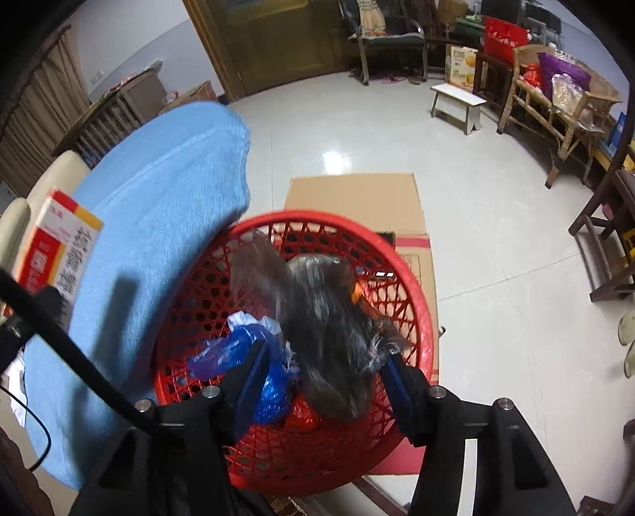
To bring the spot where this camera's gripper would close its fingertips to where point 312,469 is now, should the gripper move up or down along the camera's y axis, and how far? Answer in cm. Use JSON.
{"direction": "down", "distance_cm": 10.4}

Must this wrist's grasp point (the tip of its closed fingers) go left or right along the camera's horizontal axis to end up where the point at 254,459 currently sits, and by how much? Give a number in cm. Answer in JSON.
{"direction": "left", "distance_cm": 5.5}

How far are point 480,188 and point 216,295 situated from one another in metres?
1.149

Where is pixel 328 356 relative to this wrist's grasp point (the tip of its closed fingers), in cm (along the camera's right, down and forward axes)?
(0.3, 0.2, -1.0)

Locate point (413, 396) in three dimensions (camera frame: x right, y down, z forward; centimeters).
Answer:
(3.3, 4.2, 7.7)

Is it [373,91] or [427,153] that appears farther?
[373,91]

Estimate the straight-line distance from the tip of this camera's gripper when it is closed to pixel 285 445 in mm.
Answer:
137

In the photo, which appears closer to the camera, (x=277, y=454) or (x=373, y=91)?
(x=277, y=454)

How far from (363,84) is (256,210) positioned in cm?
155.1

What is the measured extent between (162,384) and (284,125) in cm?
169.0

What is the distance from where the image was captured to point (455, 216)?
0.857 meters

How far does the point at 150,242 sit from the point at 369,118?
151.8 centimetres

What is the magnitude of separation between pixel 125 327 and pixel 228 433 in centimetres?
16.3

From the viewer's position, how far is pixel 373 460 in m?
0.121

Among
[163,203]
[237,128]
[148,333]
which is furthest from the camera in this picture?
[237,128]

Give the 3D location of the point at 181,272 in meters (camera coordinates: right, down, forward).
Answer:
(-0.113, -0.006, 0.176)

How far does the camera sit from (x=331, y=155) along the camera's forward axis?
1.148m

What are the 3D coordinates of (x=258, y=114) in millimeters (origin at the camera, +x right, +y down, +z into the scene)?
(-506, -1340, 1599)

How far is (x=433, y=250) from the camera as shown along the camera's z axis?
0.815m

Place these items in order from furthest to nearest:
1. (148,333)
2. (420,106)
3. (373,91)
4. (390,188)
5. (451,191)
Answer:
(373,91) → (420,106) → (451,191) → (390,188) → (148,333)

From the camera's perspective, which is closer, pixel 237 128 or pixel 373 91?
pixel 237 128

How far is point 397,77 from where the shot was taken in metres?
1.548

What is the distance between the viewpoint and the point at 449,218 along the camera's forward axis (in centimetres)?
85.7

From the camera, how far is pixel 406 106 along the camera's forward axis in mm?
1277

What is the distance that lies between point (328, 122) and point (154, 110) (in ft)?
5.257

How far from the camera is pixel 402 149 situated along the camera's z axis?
3.533 feet

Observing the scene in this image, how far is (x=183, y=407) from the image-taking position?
6.5 cm
